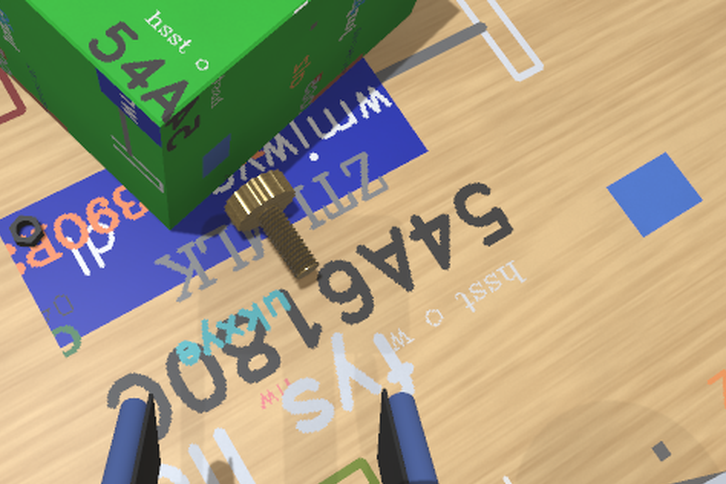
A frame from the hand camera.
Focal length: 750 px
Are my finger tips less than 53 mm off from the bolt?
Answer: No.
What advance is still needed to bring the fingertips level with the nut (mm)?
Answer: About 113 mm.
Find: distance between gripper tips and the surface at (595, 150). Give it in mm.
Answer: About 203 mm.
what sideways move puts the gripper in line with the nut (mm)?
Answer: Left by 85 mm.
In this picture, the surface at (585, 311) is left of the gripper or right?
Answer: Right.
